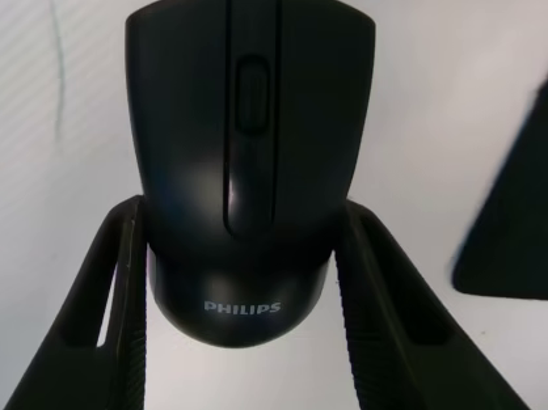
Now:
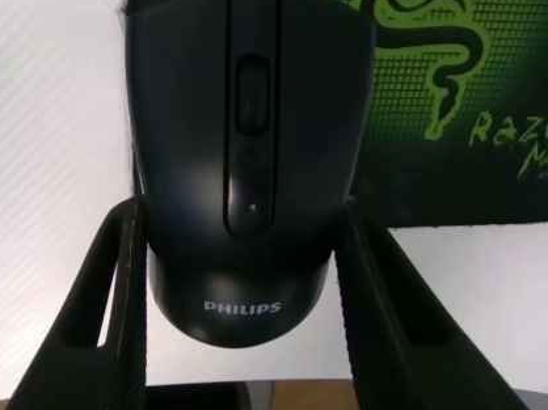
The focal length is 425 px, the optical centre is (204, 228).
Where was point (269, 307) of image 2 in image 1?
on the gripper
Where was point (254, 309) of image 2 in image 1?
on the gripper
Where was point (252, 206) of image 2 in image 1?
moved
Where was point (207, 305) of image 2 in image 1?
on the gripper
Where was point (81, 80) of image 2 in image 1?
[466, 150]
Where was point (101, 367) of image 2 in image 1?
on the gripper
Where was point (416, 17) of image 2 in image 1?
out of view
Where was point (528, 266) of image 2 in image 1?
out of view
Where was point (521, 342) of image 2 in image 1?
out of view
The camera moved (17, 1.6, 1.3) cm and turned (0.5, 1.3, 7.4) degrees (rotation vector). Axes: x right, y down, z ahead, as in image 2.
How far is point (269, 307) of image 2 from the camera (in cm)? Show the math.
In image 1: it moves with the camera, so can't triangulate
Depth ≈ 11.1 cm
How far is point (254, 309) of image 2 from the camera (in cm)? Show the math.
In image 1: it moves with the camera, so can't triangulate
Depth ≈ 11.1 cm
